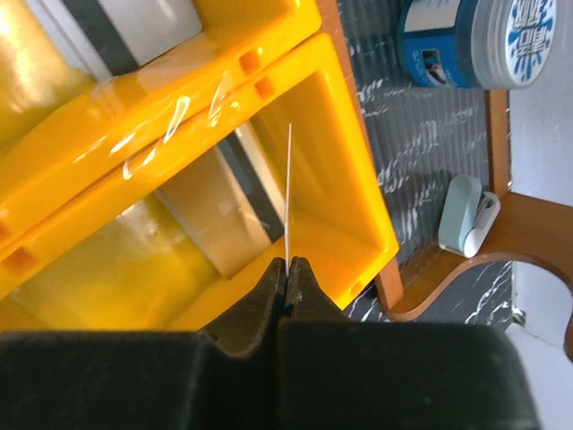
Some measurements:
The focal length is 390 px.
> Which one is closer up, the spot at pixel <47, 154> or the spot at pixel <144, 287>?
the spot at pixel <47, 154>
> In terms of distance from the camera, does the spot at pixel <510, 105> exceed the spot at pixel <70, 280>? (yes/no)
yes
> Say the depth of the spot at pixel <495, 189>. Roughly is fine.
~376mm
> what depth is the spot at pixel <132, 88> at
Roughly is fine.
~134mm
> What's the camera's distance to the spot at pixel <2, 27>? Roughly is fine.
~148mm
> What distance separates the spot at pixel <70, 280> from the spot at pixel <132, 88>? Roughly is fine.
~104mm
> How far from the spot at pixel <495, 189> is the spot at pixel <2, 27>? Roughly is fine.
~391mm
